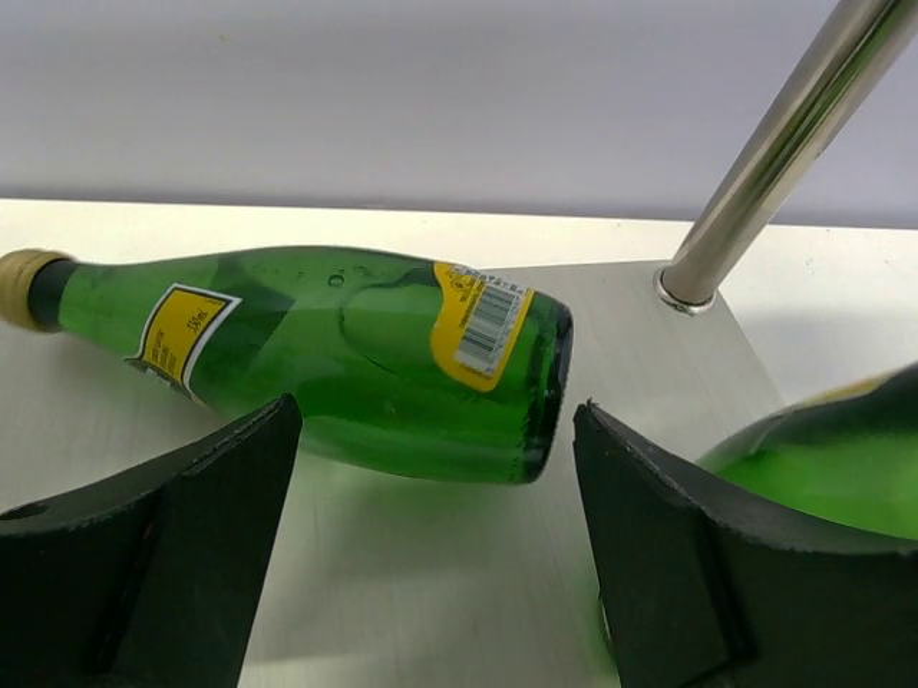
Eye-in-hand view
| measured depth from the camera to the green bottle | 0.144 metres. |
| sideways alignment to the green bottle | Left: 0.022 metres. |
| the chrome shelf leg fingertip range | 0.161 metres. |
